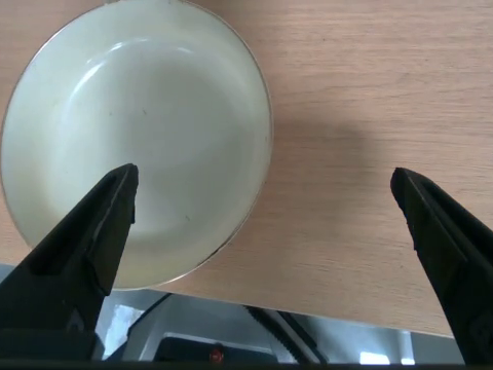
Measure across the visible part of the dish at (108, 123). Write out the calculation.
True span ≈ 14.0 cm
Endpoints: (20, 80), (256, 196)
Apparent span = √((256 - 20)² + (196 - 80)²) = 263 px
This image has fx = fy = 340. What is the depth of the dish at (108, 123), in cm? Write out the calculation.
Distance from the camera = focal length · true span / apparent span = 340 · 14.0 / 263 = 18.1 cm
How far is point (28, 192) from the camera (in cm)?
18.0
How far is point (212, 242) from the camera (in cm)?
16.5
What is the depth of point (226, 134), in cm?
17.4
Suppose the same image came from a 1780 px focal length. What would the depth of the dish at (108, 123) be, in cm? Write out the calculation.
Distance from the camera = focal length · true span / apparent span = 1780 · 14.0 / 263 = 94.8 cm
